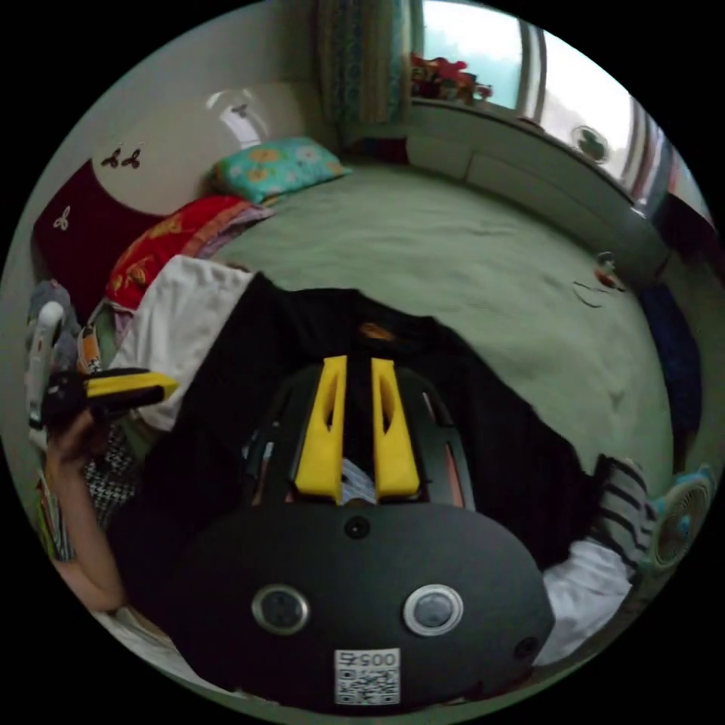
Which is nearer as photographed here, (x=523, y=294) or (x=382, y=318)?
(x=382, y=318)

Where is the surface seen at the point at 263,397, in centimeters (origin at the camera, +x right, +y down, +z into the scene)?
(-16.0, 4.7, 30.9)

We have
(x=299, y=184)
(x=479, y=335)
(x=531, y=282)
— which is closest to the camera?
(x=479, y=335)

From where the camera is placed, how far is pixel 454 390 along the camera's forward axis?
0.313m

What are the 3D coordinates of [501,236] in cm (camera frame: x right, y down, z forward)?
(49.6, -47.6, 59.0)

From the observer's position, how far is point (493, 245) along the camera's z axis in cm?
54.8

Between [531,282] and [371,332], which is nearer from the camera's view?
[371,332]

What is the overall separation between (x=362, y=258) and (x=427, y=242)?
203mm

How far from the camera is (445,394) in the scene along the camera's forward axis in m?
0.308

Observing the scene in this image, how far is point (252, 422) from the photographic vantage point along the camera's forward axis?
0.291 m

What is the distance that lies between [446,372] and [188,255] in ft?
2.673

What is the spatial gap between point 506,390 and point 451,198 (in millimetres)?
899

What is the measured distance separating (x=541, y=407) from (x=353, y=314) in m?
0.382

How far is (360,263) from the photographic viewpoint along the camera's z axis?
458 mm

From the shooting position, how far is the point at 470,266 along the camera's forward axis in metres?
0.470

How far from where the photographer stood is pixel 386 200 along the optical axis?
66.0cm

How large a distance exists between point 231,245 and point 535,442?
93.7 cm

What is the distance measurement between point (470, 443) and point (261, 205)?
99.3cm

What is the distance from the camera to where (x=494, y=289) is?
0.434m

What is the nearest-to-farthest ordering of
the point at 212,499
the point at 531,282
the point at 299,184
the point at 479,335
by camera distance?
the point at 212,499 < the point at 479,335 < the point at 531,282 < the point at 299,184

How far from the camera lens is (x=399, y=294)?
411 millimetres

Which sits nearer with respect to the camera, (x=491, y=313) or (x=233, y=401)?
(x=233, y=401)

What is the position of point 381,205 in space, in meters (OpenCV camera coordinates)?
(0.054, -0.579, 0.631)
